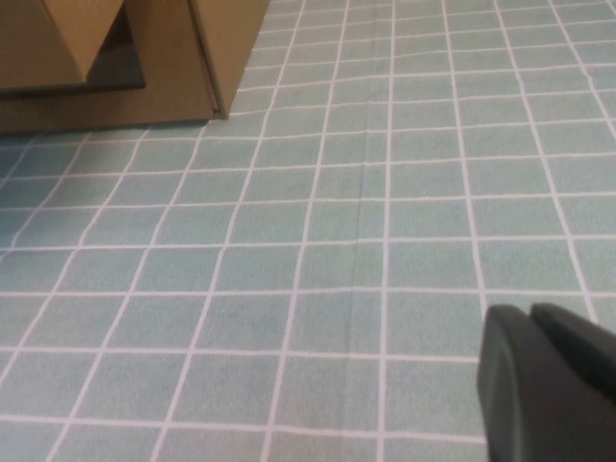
Camera distance of the surface at (315, 157)?
0.395 metres
Estimate how far from the lens the surface at (101, 38) is.
0.276 metres
what depth is the surface at (53, 95) at
0.451 metres
Quick check: how far is the surface at (193, 210) from the surface at (211, 168)?
0.044 metres
